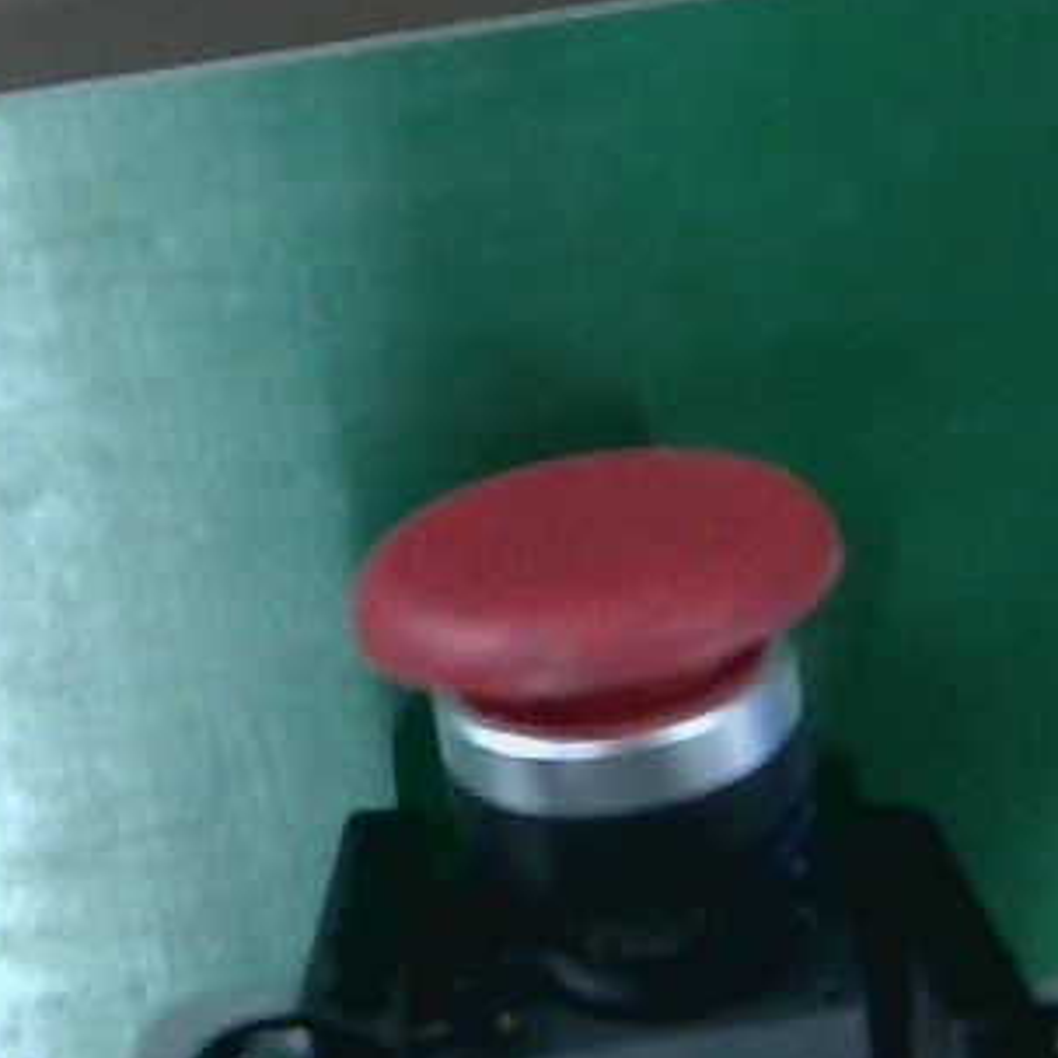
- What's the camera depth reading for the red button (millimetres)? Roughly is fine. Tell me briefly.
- 129 millimetres, roughly.
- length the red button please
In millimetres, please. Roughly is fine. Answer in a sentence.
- It comes to about 41 millimetres.
